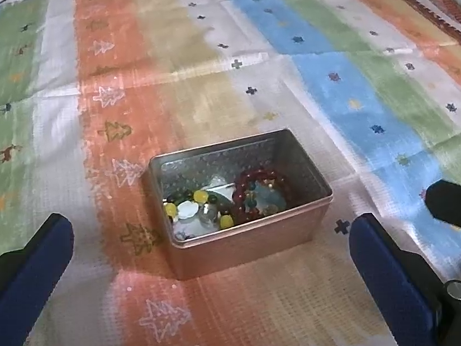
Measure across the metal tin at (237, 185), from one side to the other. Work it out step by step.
True size ≈ 11.1 cm
Edge pixels: (225, 142), (258, 258)
Size in the image = √((258 - 225)² + (258 - 142)²) = 121 px
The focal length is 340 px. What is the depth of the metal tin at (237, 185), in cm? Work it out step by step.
Distance = focal length × true size / size in the image = 340 × 11.1 / 121 = 31.2 cm
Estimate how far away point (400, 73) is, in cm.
53.7
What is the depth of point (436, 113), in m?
0.464
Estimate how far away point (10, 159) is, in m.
0.356
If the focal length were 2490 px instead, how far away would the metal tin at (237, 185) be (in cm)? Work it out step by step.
Distance = focal length × true size / size in the image = 2490 × 11.1 / 121 = 228.4 cm
